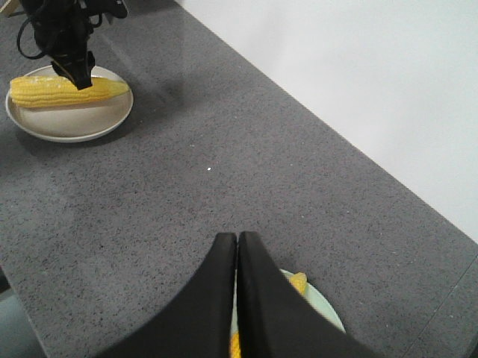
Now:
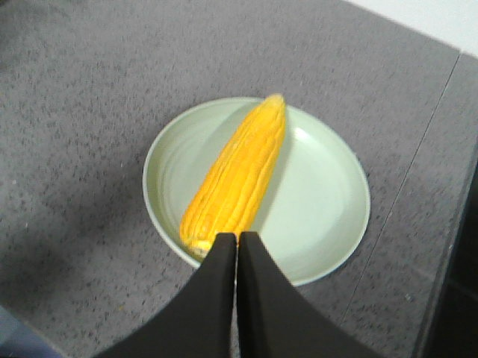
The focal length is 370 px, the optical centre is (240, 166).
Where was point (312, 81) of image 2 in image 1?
[338, 253]
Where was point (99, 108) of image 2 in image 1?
[169, 244]
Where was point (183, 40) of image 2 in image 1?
[245, 192]
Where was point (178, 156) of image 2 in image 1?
hidden
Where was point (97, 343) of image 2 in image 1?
out of view
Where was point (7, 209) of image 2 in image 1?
[89, 320]
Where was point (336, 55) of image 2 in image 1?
[366, 231]
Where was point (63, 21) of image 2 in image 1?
[162, 159]
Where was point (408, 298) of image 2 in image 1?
out of view
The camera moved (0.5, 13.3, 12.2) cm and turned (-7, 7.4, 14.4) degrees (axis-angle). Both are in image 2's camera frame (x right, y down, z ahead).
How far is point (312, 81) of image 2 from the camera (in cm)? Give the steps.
In image 1: (338, 253)
Lens distortion: small
Without the rotation = (338, 253) rotated by (7, -7.4, -14.4) degrees = (300, 185)
Disparity in y = 185 - 81 = 104 px
Pixels from centre = 185 - 166 = 19 px
Depth = (focal length * move down - pixels from centre * move ahead) / disparity = (370 * 13.3 - 19 * 12.2) / 104 = (4921 - 231.8) / 104 = 4689.2 / 104 = 45.1 cm
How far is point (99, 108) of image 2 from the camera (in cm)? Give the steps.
In image 1: (169, 244)
Lens distortion: small
Without the rotation = (169, 244) rotated by (7, -7.4, -14.4) degrees = (137, 221)
Disparity in y = 221 - 108 = 113 px
Pixels from centre = 221 - 166 = 55 px
Depth = (focal length * move down - pixels from centre * move ahead) / disparity = (370 * 13.3 - 55 * 12.2) / 113 = (4921 - 671) / 113 = 4250 / 113 = 37.6 cm
